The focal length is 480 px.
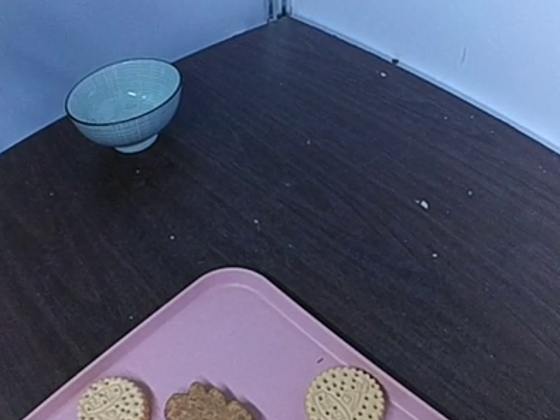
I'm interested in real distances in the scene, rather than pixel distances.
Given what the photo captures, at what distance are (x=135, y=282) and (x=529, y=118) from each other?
443mm

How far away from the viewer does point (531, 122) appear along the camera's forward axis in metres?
0.486

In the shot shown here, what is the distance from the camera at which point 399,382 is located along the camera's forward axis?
28.5 cm

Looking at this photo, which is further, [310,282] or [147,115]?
[147,115]

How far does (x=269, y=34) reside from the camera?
623 mm

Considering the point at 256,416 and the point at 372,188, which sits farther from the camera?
the point at 372,188

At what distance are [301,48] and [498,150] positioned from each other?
28.2 centimetres

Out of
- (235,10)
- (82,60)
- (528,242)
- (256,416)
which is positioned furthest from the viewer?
(235,10)

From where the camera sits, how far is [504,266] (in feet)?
1.139

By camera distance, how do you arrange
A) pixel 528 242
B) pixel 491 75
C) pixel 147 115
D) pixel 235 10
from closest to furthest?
pixel 528 242 < pixel 147 115 < pixel 491 75 < pixel 235 10

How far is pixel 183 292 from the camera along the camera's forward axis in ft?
1.070

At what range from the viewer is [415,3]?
1.728ft

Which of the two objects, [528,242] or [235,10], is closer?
[528,242]

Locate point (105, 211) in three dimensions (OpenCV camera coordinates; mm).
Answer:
(-152, 0, 400)

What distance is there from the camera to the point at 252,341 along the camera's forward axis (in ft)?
1.013

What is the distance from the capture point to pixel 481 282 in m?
0.338

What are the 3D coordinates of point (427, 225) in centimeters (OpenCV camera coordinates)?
(12.0, 1.2, 37.9)

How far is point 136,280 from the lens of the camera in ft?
1.149

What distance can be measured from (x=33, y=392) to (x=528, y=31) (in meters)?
0.550

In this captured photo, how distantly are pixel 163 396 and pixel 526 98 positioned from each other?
18.31 inches

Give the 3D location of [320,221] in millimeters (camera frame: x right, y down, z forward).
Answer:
(32, 9, 385)

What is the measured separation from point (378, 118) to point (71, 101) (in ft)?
1.005

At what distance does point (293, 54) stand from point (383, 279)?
1.137ft
